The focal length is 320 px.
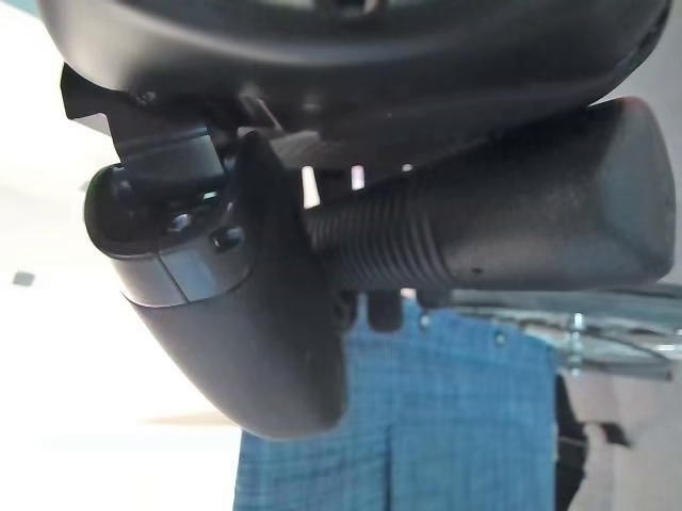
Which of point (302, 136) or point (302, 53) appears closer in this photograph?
point (302, 53)

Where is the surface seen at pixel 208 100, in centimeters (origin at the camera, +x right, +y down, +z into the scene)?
(-2.1, -2.7, 5.2)

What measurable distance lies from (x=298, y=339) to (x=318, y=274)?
0.01 metres

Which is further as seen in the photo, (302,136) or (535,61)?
(302,136)

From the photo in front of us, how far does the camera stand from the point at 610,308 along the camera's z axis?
324 mm

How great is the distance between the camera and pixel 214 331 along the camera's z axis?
0.198 ft

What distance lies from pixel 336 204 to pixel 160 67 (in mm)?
39

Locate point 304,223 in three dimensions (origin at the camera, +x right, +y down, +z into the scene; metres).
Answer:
(-0.008, -0.010, 0.070)

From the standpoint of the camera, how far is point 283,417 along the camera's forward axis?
7.8 cm

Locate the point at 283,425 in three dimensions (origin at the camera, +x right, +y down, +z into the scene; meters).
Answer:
(-0.014, 0.039, 0.079)

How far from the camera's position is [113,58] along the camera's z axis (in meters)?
0.04

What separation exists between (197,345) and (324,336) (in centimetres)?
2.7

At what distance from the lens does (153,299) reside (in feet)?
0.18

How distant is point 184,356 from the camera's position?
0.214ft

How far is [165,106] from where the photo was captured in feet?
0.17

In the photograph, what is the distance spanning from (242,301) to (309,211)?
0.094 ft

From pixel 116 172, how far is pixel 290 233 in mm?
33

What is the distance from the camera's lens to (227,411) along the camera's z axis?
0.08 metres

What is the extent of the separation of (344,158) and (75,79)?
0.05 metres

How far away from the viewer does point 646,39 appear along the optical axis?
0.142ft

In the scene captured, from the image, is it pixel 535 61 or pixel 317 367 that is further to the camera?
pixel 317 367
